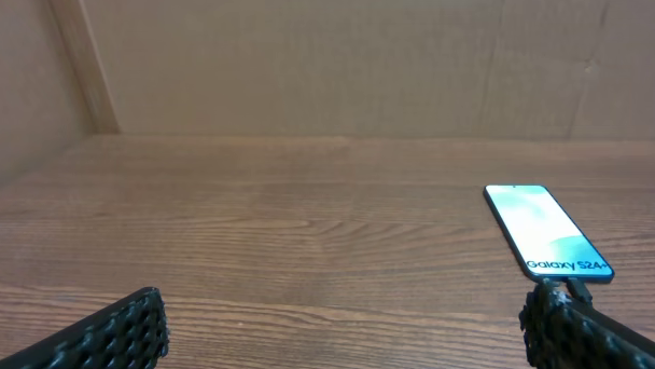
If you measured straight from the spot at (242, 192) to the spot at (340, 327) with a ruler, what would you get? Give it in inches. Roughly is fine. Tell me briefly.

The distance is about 10 in.

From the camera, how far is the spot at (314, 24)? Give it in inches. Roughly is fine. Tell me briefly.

I'd say 21 in.

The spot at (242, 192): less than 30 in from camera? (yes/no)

Yes

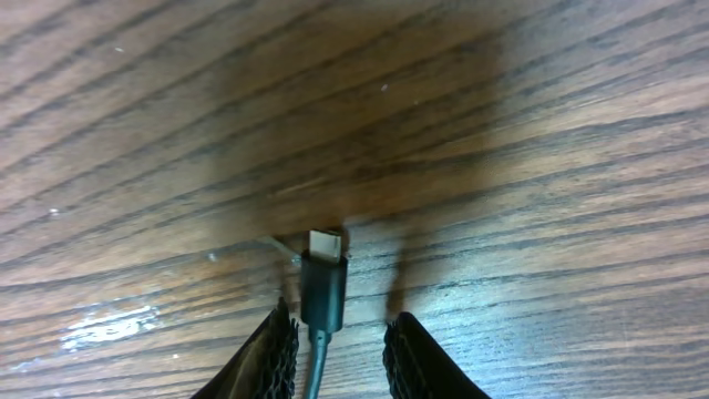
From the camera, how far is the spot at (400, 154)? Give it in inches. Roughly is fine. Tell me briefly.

I'd say 3 in.

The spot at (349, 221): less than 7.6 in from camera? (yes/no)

Yes

